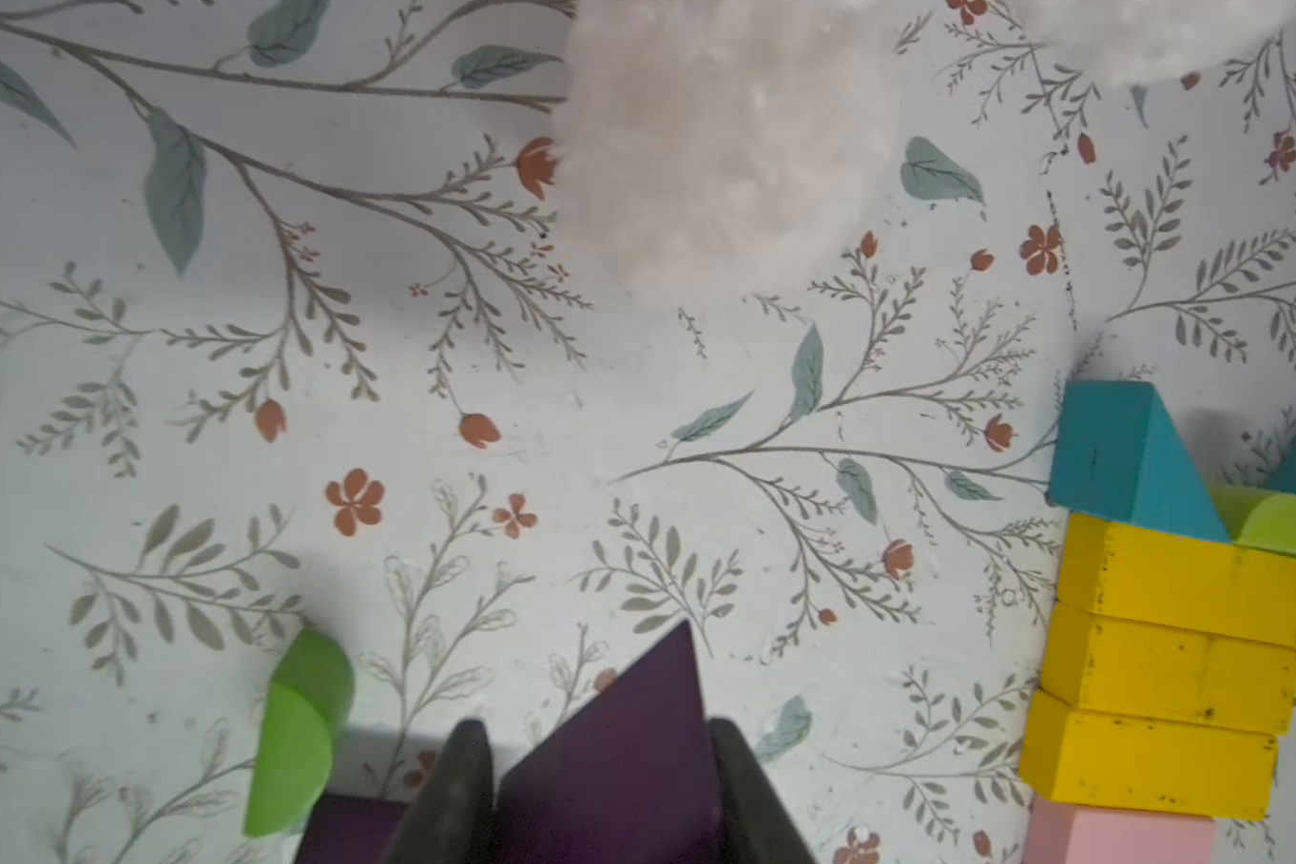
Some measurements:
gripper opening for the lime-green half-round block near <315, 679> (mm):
19
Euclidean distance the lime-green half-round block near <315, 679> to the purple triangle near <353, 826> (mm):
43
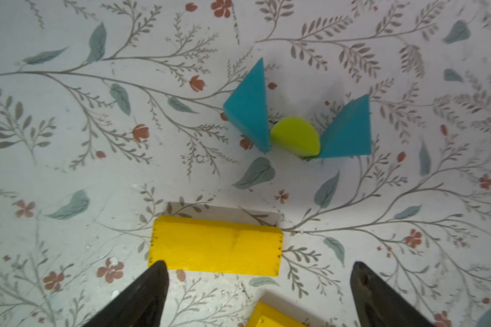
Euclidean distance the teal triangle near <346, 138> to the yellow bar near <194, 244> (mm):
125
